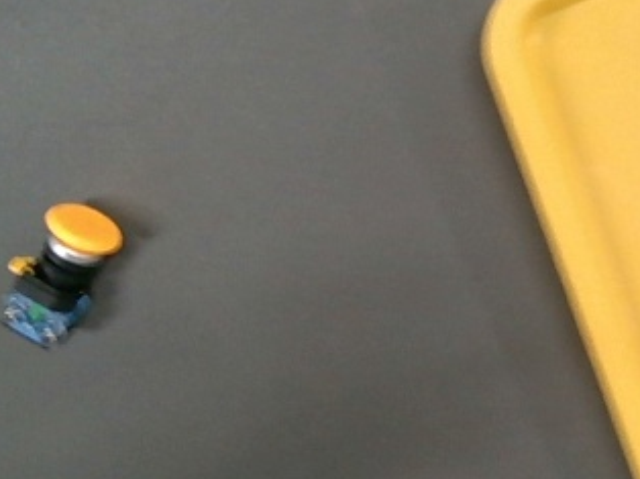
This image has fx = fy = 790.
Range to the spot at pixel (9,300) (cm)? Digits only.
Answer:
47.2
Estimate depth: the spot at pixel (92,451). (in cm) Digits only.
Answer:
52.5
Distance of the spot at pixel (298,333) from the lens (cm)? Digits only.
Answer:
47.5
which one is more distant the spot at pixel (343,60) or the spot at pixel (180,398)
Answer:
spot at pixel (180,398)
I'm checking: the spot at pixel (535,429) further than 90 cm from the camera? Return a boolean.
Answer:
false
